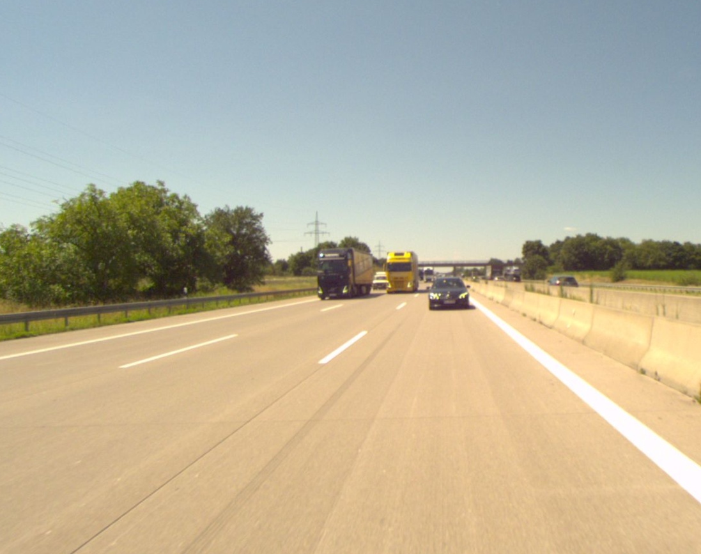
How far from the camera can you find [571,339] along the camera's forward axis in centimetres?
1265

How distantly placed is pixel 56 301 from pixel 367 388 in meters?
32.3

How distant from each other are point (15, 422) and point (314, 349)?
6.90m

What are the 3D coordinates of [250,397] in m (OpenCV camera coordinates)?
(-1.35, 1.73, 8.64)

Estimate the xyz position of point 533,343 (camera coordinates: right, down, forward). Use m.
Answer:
(4.29, 1.54, 12.89)

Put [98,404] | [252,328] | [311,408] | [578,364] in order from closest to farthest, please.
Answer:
[311,408]
[98,404]
[578,364]
[252,328]

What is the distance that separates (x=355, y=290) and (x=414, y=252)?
12.7m

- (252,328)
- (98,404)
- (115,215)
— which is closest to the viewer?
(98,404)

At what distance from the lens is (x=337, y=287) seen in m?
43.7

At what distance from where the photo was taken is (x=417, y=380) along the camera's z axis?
358 inches

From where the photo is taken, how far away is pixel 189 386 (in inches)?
384

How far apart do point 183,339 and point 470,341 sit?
28.4ft

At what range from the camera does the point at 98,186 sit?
38807 millimetres

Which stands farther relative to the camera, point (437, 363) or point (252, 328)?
point (252, 328)

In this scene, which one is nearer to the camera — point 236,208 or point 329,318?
point 329,318

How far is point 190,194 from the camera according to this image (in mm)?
51229

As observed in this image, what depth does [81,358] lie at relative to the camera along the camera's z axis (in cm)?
1441

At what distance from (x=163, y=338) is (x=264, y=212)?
44.1 m

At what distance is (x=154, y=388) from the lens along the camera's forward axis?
9.76m

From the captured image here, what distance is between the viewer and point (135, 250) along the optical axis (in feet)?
131

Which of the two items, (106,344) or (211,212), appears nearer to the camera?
(106,344)

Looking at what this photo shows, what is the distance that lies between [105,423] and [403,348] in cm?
701

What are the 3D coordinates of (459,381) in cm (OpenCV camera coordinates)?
(175, 162, 888)
